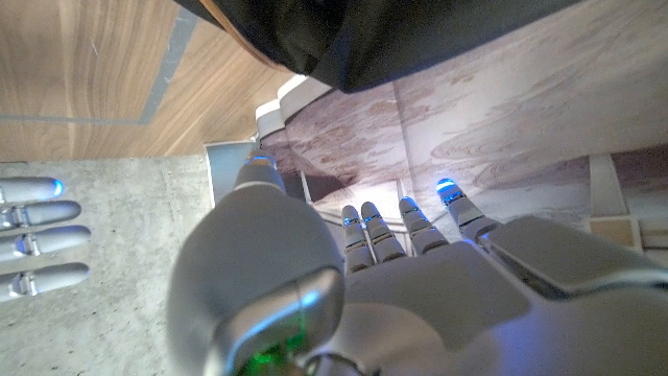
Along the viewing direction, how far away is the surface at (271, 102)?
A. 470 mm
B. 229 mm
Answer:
A. 470 mm
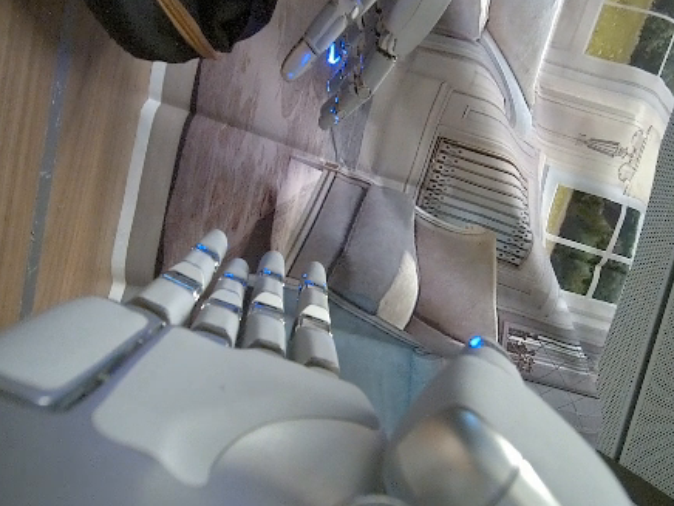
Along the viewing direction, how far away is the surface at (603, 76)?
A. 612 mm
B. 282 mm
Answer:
A. 612 mm
